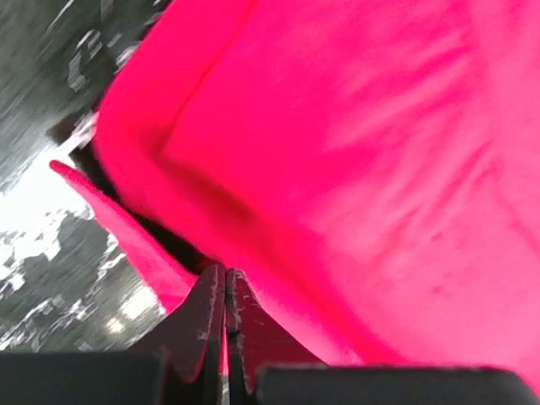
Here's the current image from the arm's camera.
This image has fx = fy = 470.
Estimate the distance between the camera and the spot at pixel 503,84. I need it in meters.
0.301 meters
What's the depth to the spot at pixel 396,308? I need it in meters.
0.358 meters
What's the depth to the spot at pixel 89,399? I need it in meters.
0.031 meters
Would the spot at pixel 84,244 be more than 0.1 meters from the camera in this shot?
Yes
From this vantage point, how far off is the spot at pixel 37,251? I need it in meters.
0.234 meters
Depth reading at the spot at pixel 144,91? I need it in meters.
0.220 meters
